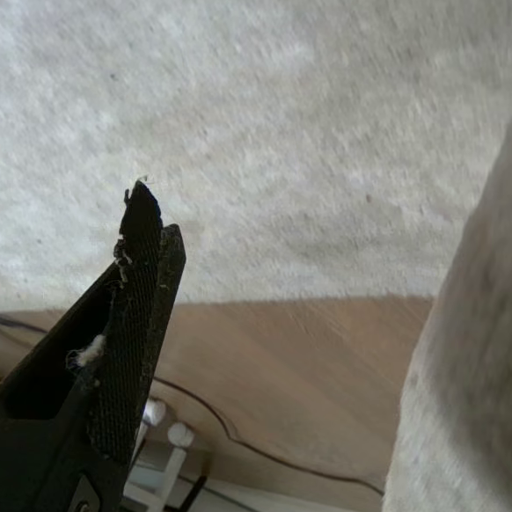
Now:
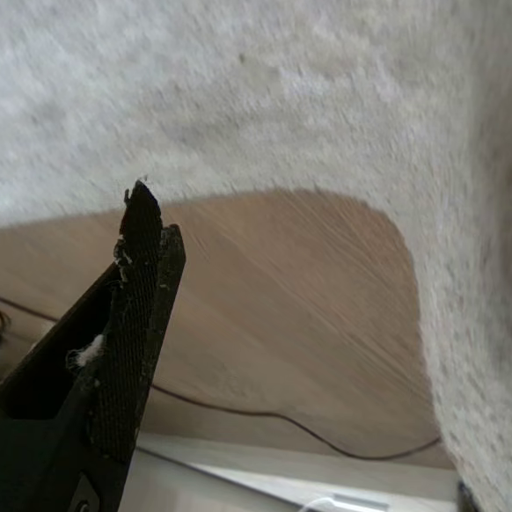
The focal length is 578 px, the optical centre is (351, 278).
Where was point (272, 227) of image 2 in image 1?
[378, 326]
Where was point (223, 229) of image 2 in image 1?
[331, 324]
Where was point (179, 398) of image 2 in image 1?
[267, 457]
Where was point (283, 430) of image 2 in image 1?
[366, 496]
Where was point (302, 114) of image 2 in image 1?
[418, 242]
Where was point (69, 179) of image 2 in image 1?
[198, 275]
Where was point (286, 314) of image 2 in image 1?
[382, 397]
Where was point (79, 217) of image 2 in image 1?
[201, 305]
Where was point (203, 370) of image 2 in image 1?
[295, 436]
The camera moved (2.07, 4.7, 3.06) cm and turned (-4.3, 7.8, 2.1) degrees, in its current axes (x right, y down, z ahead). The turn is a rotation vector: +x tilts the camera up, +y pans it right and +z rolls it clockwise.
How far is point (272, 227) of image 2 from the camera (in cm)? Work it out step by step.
Match in image 1: (378, 326)
Lens distortion: small
Without the rotation = (378, 326) rotated by (4.3, -7.8, -2.1) degrees = (300, 283)
Disparity in y = 283 - 227 = 56 px
Pixels from centre = 283 - 278 = 5 px
Depth = (focal length * move down - pixels from centre * move ahead) / disparity = (578 * 4.7 - 5 * 3.06) / 56 = (2716.6 - 15.3) / 56 = 2701.3 / 56 = 48.2 cm
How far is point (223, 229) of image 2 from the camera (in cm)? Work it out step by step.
Match in image 1: (331, 324)
Lens distortion: small
Without the rotation = (331, 324) rotated by (4.3, -7.8, -2.1) degrees = (252, 283)
Disparity in y = 283 - 229 = 54 px
Pixels from centre = 283 - 278 = 5 px
Depth = (focal length * move down - pixels from centre * move ahead) / disparity = (578 * 4.7 - 5 * 3.06) / 54 = (2716.6 - 15.3) / 54 = 2701.3 / 54 = 50.0 cm
